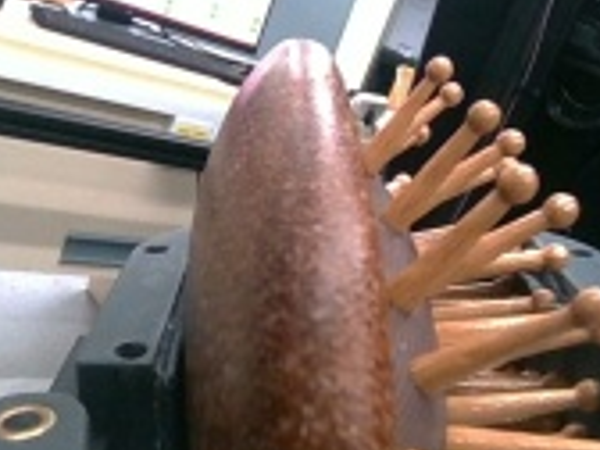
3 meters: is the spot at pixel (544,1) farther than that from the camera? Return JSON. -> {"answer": false}
